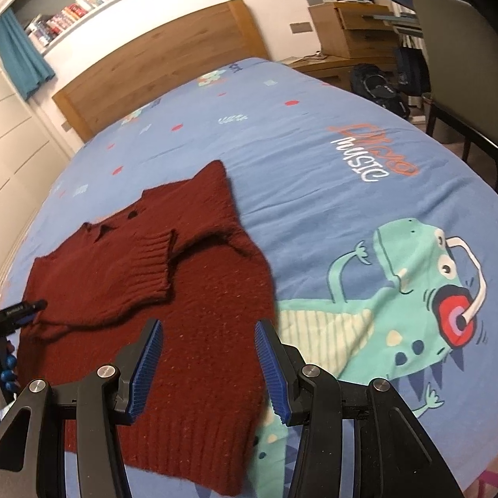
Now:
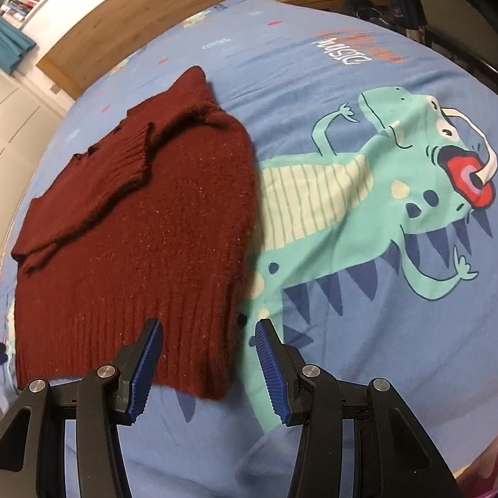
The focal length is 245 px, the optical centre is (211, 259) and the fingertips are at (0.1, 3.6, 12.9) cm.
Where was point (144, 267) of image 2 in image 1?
[168, 386]
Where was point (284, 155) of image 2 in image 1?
[301, 299]
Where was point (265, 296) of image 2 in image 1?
[275, 426]
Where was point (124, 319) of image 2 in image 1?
[148, 425]
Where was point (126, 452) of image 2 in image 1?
out of view
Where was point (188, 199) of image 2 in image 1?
[212, 331]
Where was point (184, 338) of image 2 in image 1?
[206, 451]
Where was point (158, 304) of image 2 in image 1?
[183, 421]
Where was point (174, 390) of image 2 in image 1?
[194, 483]
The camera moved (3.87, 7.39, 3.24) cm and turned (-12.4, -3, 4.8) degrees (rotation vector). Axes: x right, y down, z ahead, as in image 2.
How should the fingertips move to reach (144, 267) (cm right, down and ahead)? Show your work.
In image 1: (168, 386)
Lens distortion: too large to triangulate
Depth ≈ 21.6 cm
Right of the camera ≈ -6.1 cm
Down from the camera ≈ 0.7 cm
Offset = (right, down, depth) - fingertips = (-6.1, 0.7, 21.6) - (0.1, 3.6, 12.9) = (-6.2, -2.9, 8.7) cm
Between the fingers? no
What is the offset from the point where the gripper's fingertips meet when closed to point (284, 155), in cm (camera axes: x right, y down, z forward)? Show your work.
In image 1: (301, 299)
Lens distortion: too large to triangulate
Depth ≈ 19.8 cm
Right of the camera ≈ 6.5 cm
Down from the camera ≈ -9.3 cm
Offset = (right, down, depth) - fingertips = (6.5, -9.3, 19.8) - (0.1, 3.6, 12.9) = (6.4, -12.9, 6.9) cm
Between the fingers? no
